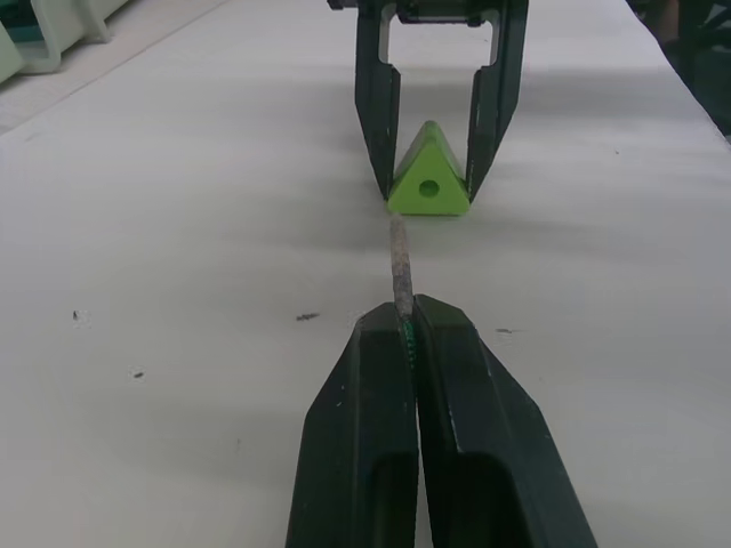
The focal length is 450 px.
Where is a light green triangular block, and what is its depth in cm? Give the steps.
Pixel: (427, 187)
Endpoints: (428, 213), (430, 121)
Apparent span = sqrt((430 - 428)**2 + (213 - 121)**2) = 92 px
Actual span ~ 3.5 cm
Depth = focal length * actual span / apparent span = 450 * 3.5 / 92 = 17.1 cm
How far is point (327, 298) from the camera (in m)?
0.15
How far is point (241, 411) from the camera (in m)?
0.12
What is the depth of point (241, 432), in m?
0.11
